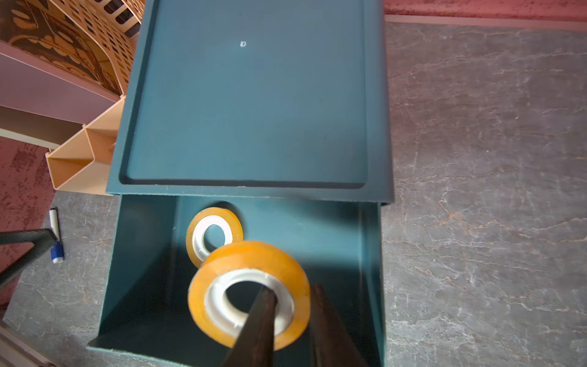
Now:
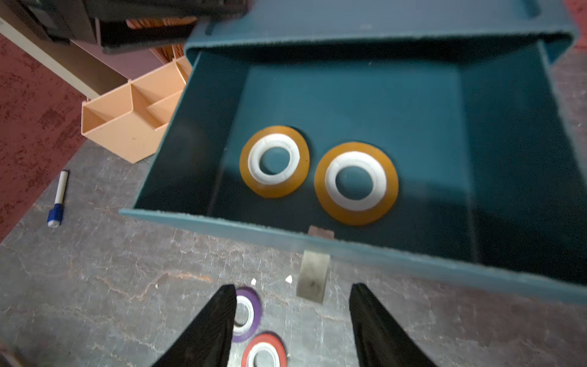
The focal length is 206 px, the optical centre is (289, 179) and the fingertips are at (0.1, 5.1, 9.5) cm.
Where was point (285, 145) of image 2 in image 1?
[219, 226]
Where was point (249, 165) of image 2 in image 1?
[193, 245]
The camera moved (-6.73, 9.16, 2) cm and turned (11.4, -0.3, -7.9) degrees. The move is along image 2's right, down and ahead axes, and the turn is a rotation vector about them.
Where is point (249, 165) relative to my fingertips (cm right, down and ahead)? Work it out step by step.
Match in image 1: (193, 245)
Lens distortion: small
Without the rotation = (193, 245) rotated by (-11.4, 0.3, 7.9) degrees = (175, 278)
Disparity in y = 278 - 165 = 113 px
Pixels from centre = 278 - 179 = 99 px
Depth = (focal length * move down - pixels from centre * move ahead) / disparity = (206 * 9.16 - 99 * 2) / 113 = (1886.96 - 198) / 113 = 1688.96 / 113 = 14.9 cm
Right of the camera = (x - centre x) * depth / focal length = (249 - 289) * 14.9 / 206 = -2.9 cm
Down from the camera = (y - centre y) * depth / focal length = (165 - 179) * 14.9 / 206 = -1.0 cm
From the fingertips = (right, down, depth) - fingertips = (-2.9, -1.0, 14.9) - (0.1, 5.1, 9.5) = (-3.0, -6.1, 5.4) cm
Would the fingertips close on that exact spot? no
